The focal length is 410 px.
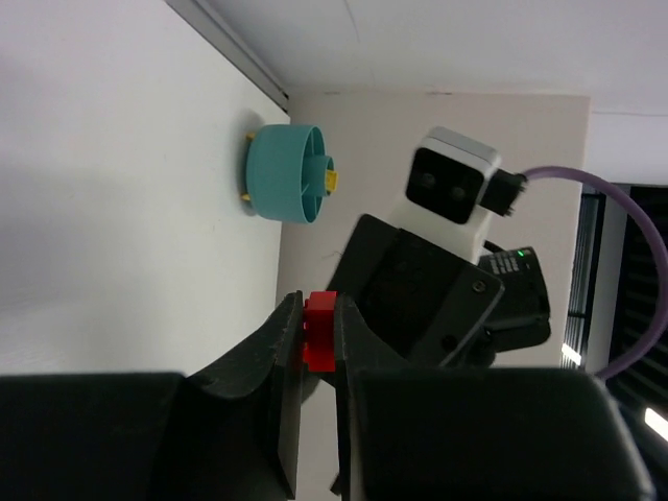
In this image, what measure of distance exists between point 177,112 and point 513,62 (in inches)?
19.36

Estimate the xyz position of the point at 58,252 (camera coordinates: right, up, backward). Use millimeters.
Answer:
(-203, -1, -295)

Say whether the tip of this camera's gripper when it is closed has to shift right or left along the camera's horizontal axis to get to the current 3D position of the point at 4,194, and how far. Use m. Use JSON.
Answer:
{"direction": "left", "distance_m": 0.201}

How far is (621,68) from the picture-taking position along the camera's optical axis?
60.1 centimetres

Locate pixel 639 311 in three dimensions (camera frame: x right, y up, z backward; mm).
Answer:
(2162, -435, -2904)

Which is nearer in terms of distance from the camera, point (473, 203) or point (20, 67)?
point (473, 203)

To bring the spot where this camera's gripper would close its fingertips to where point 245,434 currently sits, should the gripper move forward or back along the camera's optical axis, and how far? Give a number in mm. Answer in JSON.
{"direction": "back", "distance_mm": 95}

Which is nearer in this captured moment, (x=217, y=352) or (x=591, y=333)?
(x=217, y=352)

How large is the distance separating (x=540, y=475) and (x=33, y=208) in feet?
1.08

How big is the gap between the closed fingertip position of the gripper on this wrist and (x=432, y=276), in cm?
8.6

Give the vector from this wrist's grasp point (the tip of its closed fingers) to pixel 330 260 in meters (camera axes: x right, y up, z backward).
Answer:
(-0.009, -0.001, -0.700)

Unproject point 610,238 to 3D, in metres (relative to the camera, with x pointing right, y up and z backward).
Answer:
(2.055, 0.094, -3.060)

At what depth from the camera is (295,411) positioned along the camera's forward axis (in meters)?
0.11

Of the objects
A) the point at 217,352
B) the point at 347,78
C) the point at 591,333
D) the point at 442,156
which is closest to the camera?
the point at 442,156

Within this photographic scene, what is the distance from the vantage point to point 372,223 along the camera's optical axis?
0.739ft

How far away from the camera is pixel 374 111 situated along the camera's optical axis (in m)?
0.81

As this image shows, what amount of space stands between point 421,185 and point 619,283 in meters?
3.54

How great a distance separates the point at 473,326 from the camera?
202 millimetres

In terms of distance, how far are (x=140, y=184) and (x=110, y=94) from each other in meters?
0.08

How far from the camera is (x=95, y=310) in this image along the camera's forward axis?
1.102ft

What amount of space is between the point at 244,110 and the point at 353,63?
0.21m

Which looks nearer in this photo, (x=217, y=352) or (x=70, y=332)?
(x=70, y=332)

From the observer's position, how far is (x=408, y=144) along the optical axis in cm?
80.5

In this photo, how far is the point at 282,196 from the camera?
0.57 metres

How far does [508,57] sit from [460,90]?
0.530ft

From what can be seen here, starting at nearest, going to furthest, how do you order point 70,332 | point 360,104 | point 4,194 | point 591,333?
point 4,194
point 70,332
point 360,104
point 591,333

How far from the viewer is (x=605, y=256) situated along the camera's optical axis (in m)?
3.08
